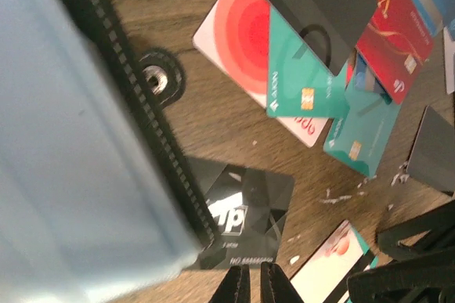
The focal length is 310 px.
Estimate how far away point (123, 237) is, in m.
0.102
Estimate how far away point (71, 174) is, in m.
0.092
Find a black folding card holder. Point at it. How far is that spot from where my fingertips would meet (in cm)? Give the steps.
Where the fingertips would meet: at (255, 282), depth ≈ 9.5 cm
Black folding card holder: at (70, 176), depth ≈ 9.2 cm
Forward = object depth - fingertip depth = 9.2 - 9.5 = -0.3 cm
Right of the fingertips ≈ -5.6 cm
Down from the fingertips ≈ -3.3 cm
Total distance = √(forward² + right² + down²) = √((-0.3)² + (-5.6)² + (-3.3)²) = 6.5 cm
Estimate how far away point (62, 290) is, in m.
0.106
